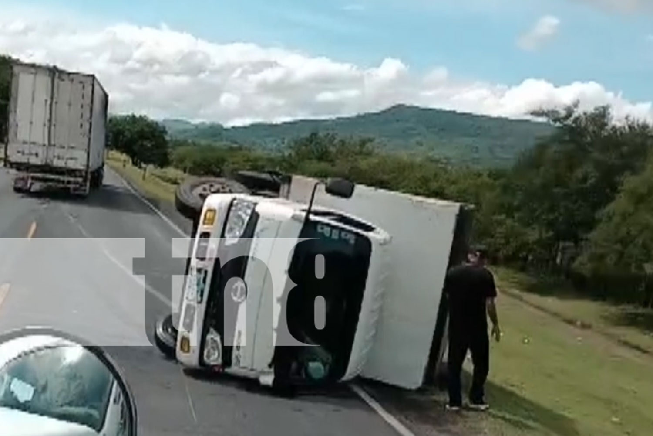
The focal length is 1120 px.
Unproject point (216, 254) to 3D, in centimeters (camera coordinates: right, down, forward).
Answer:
(-108, 36, 1106)

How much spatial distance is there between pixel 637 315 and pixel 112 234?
25472 millimetres

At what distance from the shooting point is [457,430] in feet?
35.4

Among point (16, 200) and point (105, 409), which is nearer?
point (105, 409)

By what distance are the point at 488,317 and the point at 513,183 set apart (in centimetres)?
4711

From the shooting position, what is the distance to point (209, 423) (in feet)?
31.3

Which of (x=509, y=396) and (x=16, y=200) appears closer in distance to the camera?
(x=509, y=396)

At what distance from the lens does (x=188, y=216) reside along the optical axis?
14430 millimetres

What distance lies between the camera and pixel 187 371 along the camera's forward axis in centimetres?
1158

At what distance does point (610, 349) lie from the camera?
107 feet

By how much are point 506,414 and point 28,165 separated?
2889 centimetres

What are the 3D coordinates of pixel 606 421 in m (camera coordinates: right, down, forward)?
(3.73, 2.72, 14.99)

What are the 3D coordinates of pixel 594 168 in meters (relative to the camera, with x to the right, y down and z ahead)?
(13.56, -2.47, 56.75)

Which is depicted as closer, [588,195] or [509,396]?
[509,396]

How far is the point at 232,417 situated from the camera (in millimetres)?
9906

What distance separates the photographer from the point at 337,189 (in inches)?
484

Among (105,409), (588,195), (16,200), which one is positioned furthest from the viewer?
(588,195)

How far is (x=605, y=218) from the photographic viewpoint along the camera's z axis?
4978 centimetres

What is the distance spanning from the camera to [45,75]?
37062 millimetres

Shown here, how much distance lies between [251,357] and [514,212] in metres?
48.7

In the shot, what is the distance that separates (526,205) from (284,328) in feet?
159

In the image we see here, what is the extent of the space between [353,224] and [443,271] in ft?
3.68

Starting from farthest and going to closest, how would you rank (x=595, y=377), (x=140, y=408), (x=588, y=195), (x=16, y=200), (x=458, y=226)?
(x=588, y=195), (x=16, y=200), (x=595, y=377), (x=458, y=226), (x=140, y=408)
